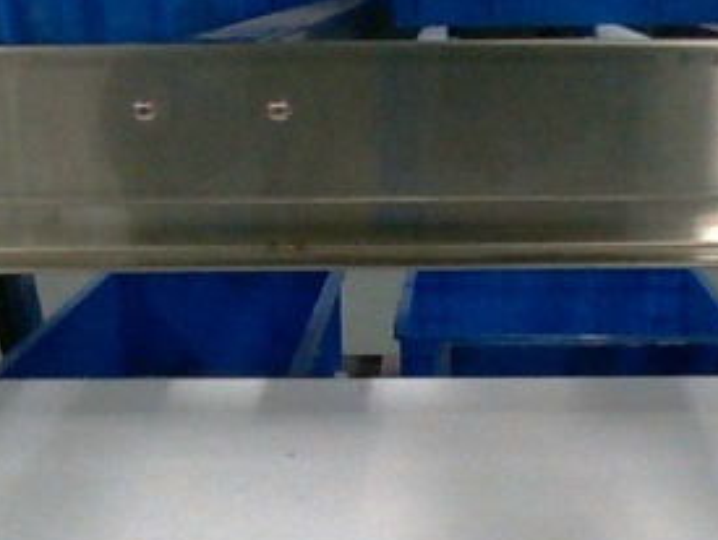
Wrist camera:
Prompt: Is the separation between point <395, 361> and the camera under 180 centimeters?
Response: Yes

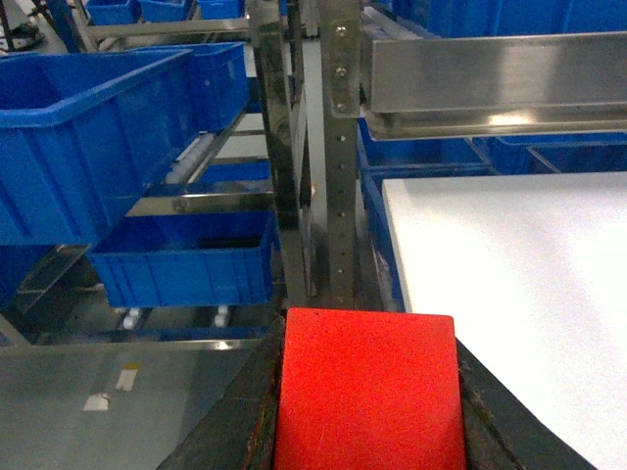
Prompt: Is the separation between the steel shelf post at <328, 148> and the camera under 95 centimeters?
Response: Yes

